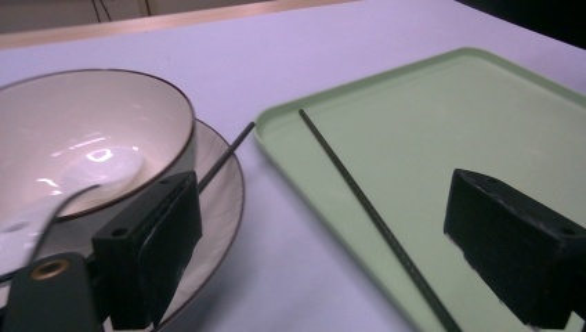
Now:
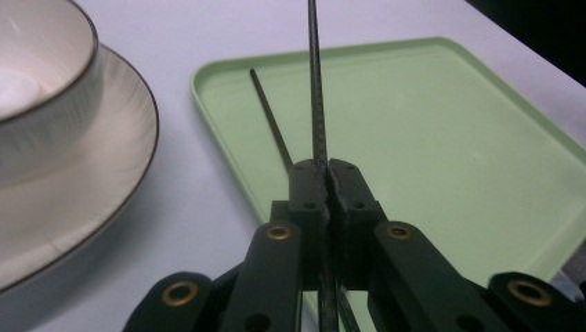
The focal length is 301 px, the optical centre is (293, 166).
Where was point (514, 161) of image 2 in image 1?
[576, 150]
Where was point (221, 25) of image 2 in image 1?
[264, 77]
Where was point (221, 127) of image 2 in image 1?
[287, 165]
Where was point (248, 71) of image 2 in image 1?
[297, 111]
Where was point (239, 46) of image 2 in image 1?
[284, 91]
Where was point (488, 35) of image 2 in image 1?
[510, 36]
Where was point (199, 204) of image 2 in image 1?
[284, 236]
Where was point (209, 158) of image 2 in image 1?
[283, 194]
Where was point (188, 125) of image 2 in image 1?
[258, 167]
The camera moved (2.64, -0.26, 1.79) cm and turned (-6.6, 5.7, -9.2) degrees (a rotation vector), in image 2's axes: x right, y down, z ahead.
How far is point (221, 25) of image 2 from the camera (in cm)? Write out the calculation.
Same point in image 1: (264, 77)
Lens distortion: small
Without the rotation = (264, 77) rotated by (6.6, -5.7, 9.2) degrees = (250, 30)
Parallax in x = 250 - 221 = 29 px
Pixels from centre = 250 - 293 = -43 px
Depth = (focal length · move right - pixels from centre · move ahead) / parallax = (301 · 2.64 - (-43) · 1.79) / 29 = (794.64 - (-76.97)) / 29 = 871.61 / 29 = 30.1 cm
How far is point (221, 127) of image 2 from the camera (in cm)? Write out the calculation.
Same point in image 1: (287, 165)
Lens distortion: small
Without the rotation = (287, 165) rotated by (6.6, -5.7, 9.2) degrees = (260, 127)
Parallax in x = 260 - 221 = 39 px
Pixels from centre = 260 - 293 = -33 px
Depth = (focal length · move right - pixels from centre · move ahead) / parallax = (301 · 2.64 - (-33) · 1.79) / 39 = (794.64 - (-59.07)) / 39 = 853.71 / 39 = 21.9 cm
